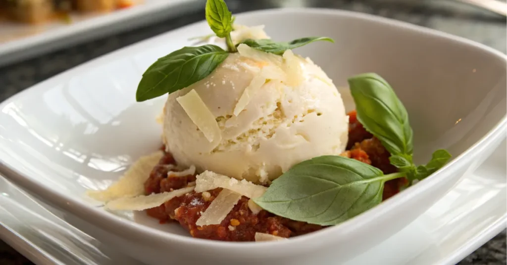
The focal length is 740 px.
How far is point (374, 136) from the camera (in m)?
0.284
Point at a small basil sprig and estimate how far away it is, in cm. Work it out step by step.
Pixel: (325, 190)
Edge pixels: (254, 201), (403, 176)
Size in pixels = √((403 - 254)² + (201 - 176)²) = 151 px
Real size ≈ 4.7 cm
Depth = focal length · real size / size in pixels = 740 · 4.7 / 151 = 23.0 cm
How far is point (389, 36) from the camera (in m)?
0.330
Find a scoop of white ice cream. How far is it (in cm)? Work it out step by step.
Pixel: (260, 117)
Edge pixels: (165, 133), (342, 102)
Size in pixels = √((342 - 165)² + (133 - 102)²) = 180 px
Real size ≈ 6.4 cm
Depth = focal length · real size / size in pixels = 740 · 6.4 / 180 = 26.3 cm
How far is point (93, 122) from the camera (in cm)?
30.3
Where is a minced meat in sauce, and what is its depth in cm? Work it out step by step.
Pixel: (241, 212)
Edge pixels: (148, 214), (392, 165)
Size in pixels = √((392 - 148)² + (214 - 165)²) = 249 px
Real size ≈ 8.4 cm
Depth = focal length · real size / size in pixels = 740 · 8.4 / 249 = 25.0 cm
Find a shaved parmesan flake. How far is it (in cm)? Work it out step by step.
Pixel: (146, 200)
Edge pixels: (105, 207), (192, 190)
Size in pixels = √((192 - 105)² + (207 - 190)²) = 89 px
Real size ≈ 3.1 cm
Depth = focal length · real size / size in pixels = 740 · 3.1 / 89 = 25.8 cm
